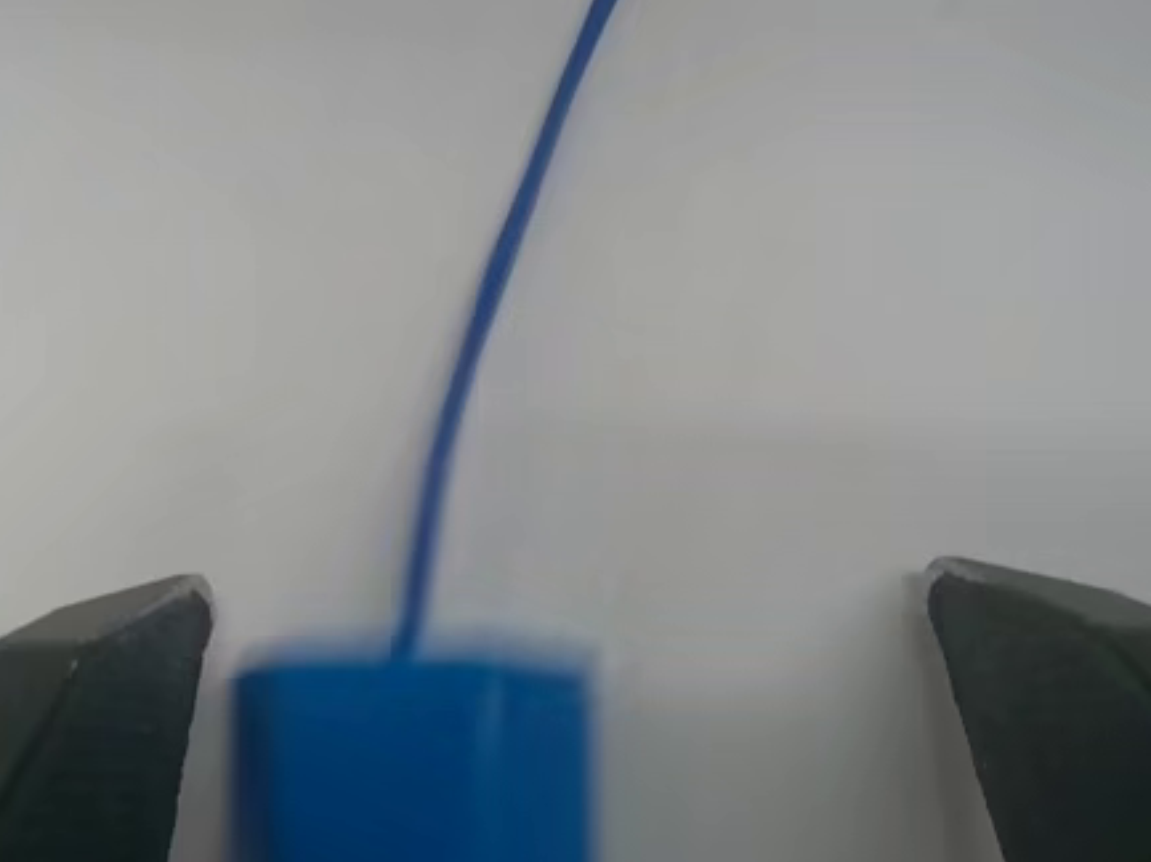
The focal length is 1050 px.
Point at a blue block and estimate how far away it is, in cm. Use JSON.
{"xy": [413, 794], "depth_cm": 8.0}
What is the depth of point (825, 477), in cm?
10.3
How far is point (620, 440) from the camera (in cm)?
10.5
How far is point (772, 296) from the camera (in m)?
0.11
